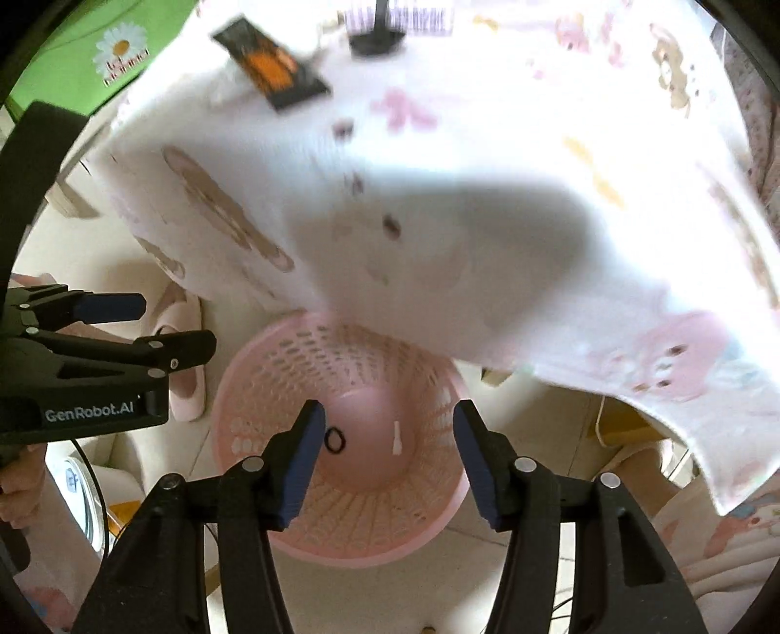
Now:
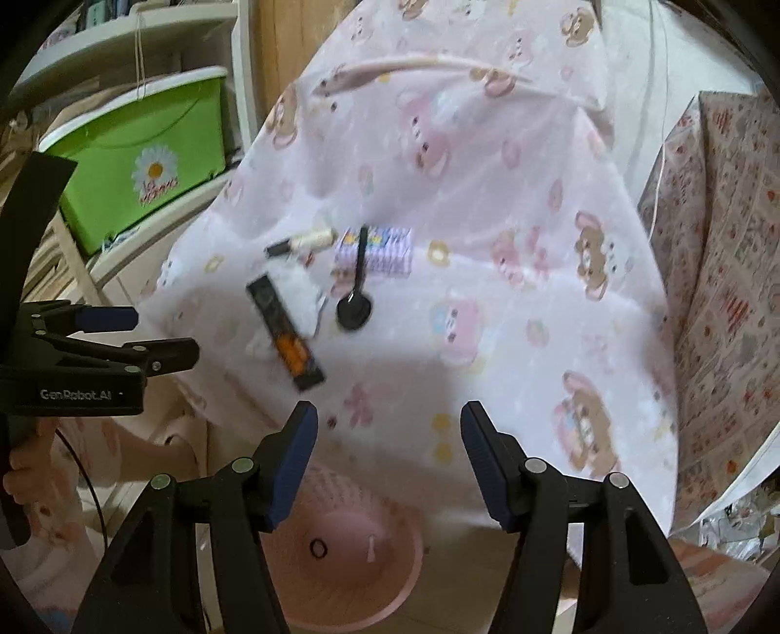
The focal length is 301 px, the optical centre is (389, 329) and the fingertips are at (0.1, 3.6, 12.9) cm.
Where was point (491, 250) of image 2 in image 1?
[554, 31]
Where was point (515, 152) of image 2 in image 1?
out of view
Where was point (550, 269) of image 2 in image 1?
[627, 69]
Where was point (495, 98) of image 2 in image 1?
out of view
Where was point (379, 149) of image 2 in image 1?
out of view
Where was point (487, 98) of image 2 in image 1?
out of view
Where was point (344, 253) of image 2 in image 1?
[358, 13]
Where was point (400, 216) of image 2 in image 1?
out of view
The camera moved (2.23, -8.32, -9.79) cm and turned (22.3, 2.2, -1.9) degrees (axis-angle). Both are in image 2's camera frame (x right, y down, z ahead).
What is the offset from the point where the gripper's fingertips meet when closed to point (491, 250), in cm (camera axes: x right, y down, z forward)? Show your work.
In image 1: (554, 31)
Lens distortion: too large to triangulate
Estimated depth ≈ 29.2 cm
Right of the camera ≈ 10.5 cm
Down from the camera ≈ -8.1 cm
Offset = (right, down, depth) - fingertips = (10.5, -8.1, 29.2) - (0.1, 3.6, 12.9) = (10.4, -11.7, 16.3) cm
Between the fingers? no
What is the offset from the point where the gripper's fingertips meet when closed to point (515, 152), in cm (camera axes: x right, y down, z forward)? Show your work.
In image 1: out of view, so can't triangulate
Estimated depth ≈ 21.8 cm
Right of the camera ≈ 11.2 cm
Down from the camera ≈ -15.8 cm
Offset = (right, down, depth) - fingertips = (11.2, -15.8, 21.8) - (0.1, 3.6, 12.9) = (11.1, -19.4, 8.9) cm
Between the fingers? no
